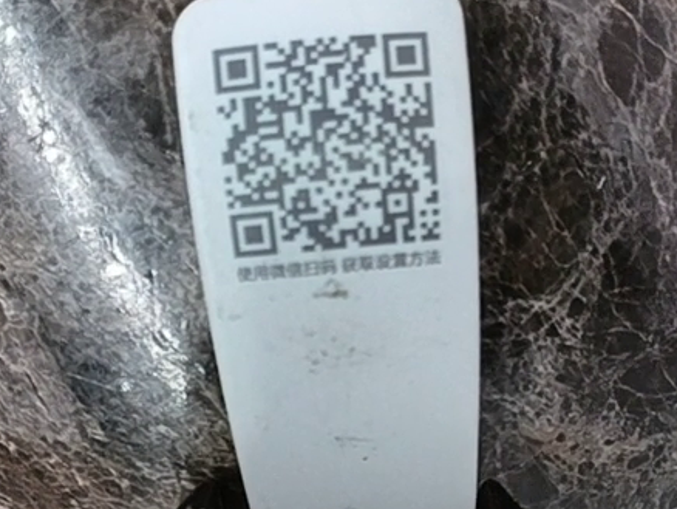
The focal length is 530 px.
Q: What distance is pixel (x=221, y=265) from the camera at?
A. 6.3 centimeters
B. 13.3 centimeters
A: A
Q: What distance is pixel (x=379, y=418) from the camera at?
A. 14.3 centimeters
B. 7.0 centimeters
A: B
Q: What distance is pixel (x=340, y=252) from the camera at?
A. 22.5 centimeters
B. 6.3 centimeters
C. 11.9 centimeters
A: B
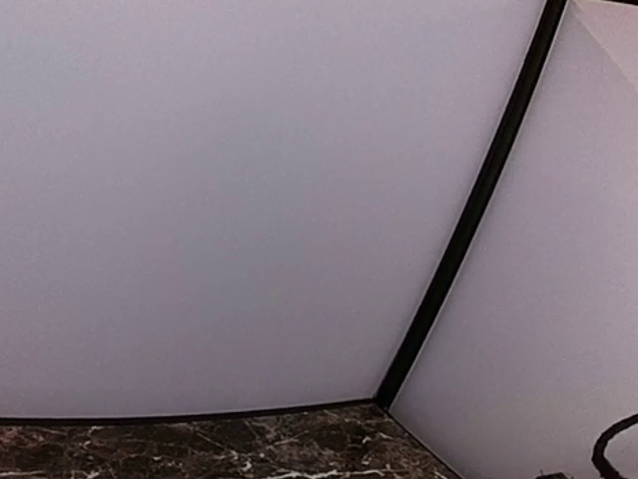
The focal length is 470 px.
Q: What distance is pixel (x=92, y=89) from the camera at?
A. 73.2 centimeters
B. 43.8 centimeters
A: B
Q: What distance is pixel (x=423, y=234) from the camera at?
A. 55.7 centimeters
B. 85.6 centimeters
A: B
Q: What distance is pixel (x=44, y=397) from the camera at?
A. 34.0 centimeters
B. 14.6 centimeters
C. 51.8 centimeters
D. 22.3 centimeters
A: C
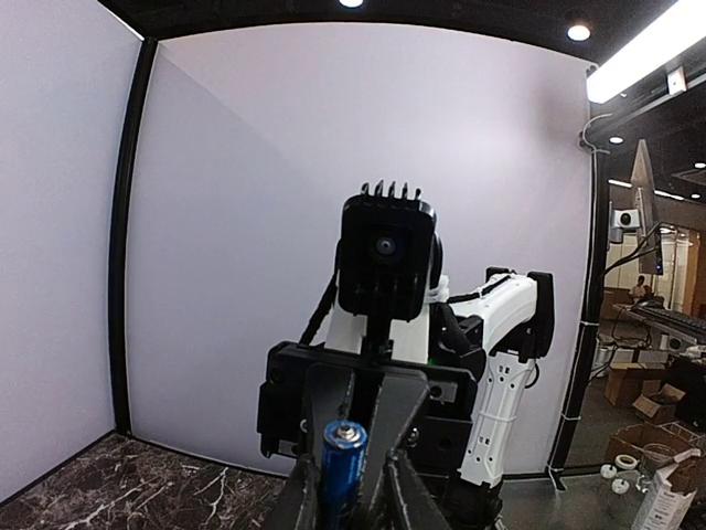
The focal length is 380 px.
Q: What distance is pixel (x=567, y=166) from the camera at?
A. 64.5 centimeters
B. 113.5 centimeters
A: A
Q: What distance is pixel (x=91, y=352) from the camera at?
A. 145.2 centimeters
B. 69.5 centimeters
A: B
Q: What distance is pixel (x=380, y=407) from the camera at?
A. 13.5 centimeters
B. 8.2 centimeters
A: A
